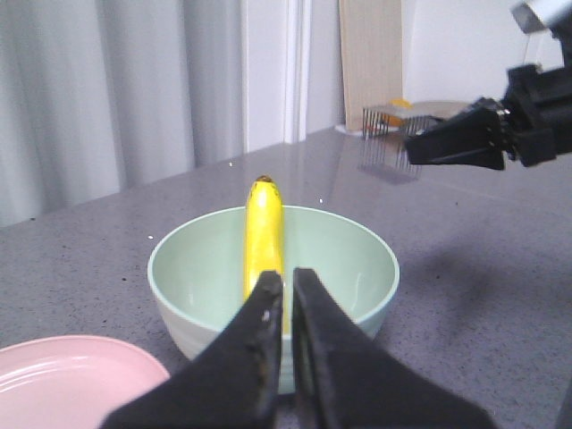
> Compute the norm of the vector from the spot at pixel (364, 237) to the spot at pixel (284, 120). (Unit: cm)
approx. 59.5 centimetres
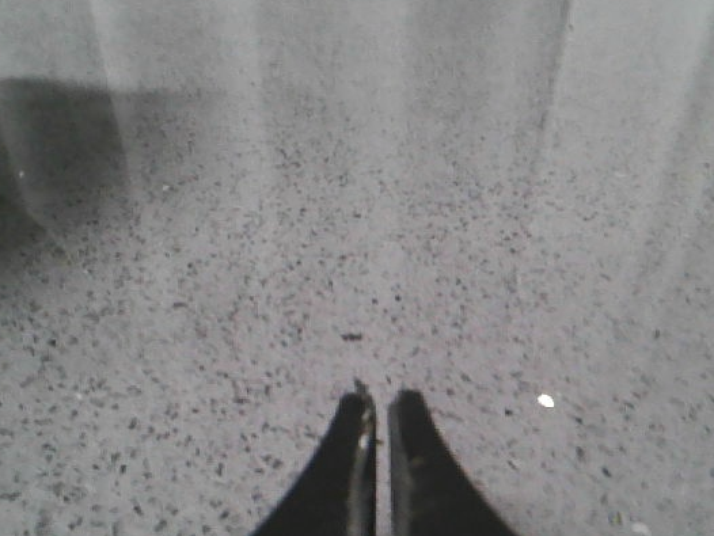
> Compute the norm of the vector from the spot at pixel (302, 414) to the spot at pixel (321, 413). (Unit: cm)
approx. 0.5 centimetres
